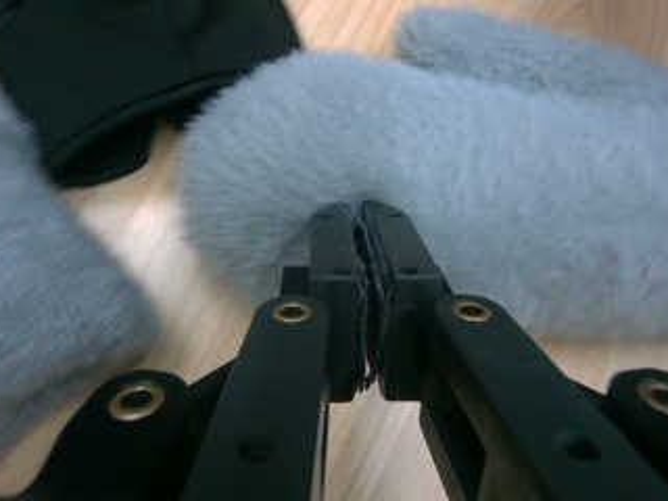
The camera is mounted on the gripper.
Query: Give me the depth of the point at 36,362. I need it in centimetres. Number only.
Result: 8.3
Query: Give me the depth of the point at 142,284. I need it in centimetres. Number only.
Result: 11.9
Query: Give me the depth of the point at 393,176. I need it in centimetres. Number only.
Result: 10.9
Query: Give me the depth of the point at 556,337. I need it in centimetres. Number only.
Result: 12.5
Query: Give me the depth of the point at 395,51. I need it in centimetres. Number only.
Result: 14.8
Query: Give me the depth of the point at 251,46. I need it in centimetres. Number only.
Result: 13.3
